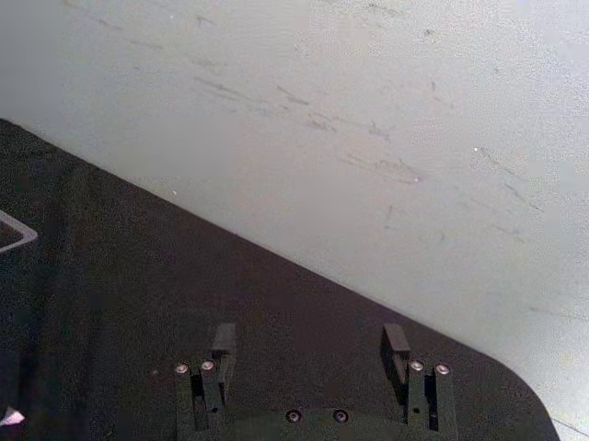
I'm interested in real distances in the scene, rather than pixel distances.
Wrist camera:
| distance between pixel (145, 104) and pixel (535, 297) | 49.3 centimetres |
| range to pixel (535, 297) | 38.5 centimetres |
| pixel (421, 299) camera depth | 42.1 centimetres |
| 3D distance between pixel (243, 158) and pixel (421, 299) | 26.4 centimetres |
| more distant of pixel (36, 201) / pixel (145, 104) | pixel (145, 104) |
